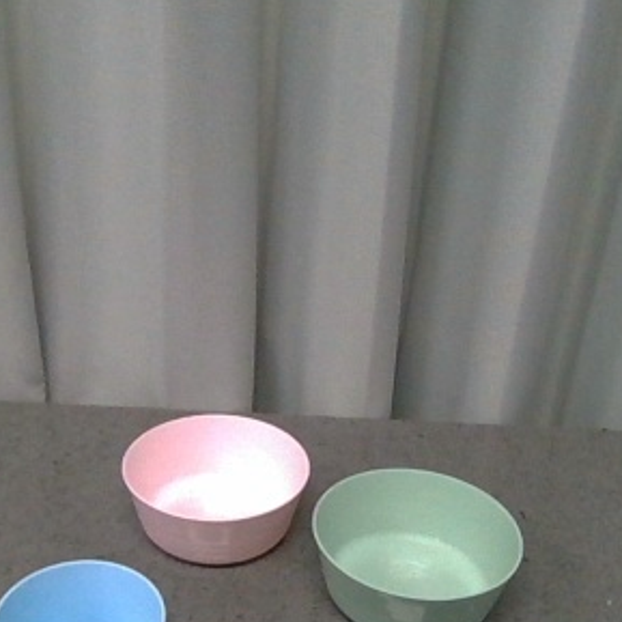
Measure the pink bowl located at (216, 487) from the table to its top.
4.6 cm
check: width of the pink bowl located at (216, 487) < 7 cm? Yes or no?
no
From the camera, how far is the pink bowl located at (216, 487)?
60.0 cm
